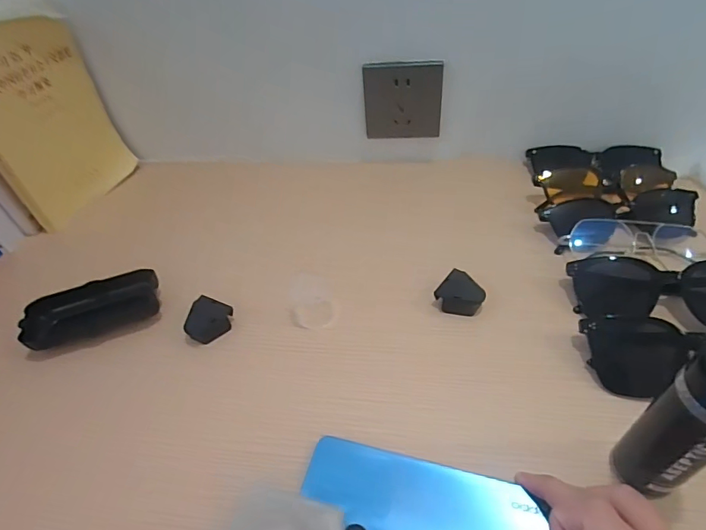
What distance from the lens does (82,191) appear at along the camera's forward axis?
51.6cm

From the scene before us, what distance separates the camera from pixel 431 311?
0.380 m

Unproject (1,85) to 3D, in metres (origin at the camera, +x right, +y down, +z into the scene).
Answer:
(-0.334, -0.170, 0.416)

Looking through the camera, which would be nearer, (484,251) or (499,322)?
(499,322)

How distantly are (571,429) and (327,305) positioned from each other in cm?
21.3

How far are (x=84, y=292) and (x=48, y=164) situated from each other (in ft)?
0.572

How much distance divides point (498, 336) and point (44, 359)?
384mm

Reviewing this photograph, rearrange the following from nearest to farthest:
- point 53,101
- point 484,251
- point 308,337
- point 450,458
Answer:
point 450,458
point 308,337
point 484,251
point 53,101

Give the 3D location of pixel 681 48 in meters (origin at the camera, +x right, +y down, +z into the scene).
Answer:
(0.520, -0.343, 0.692)

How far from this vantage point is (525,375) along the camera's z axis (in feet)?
1.094

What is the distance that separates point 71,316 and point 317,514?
28.9 centimetres

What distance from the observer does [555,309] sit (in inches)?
14.61

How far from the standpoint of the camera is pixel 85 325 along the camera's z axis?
1.289ft

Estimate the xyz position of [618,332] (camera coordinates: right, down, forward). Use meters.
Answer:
(0.207, 0.053, 0.341)

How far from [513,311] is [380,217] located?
0.576ft

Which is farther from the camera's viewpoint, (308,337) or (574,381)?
(308,337)

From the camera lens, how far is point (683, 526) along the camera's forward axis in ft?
0.858

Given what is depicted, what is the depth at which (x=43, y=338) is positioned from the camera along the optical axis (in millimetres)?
376

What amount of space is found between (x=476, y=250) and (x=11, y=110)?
475 mm

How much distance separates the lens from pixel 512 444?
304 millimetres

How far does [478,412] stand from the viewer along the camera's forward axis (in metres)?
0.322

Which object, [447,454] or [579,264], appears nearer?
[447,454]

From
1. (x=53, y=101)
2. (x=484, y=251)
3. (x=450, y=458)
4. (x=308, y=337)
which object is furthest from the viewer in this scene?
(x=53, y=101)
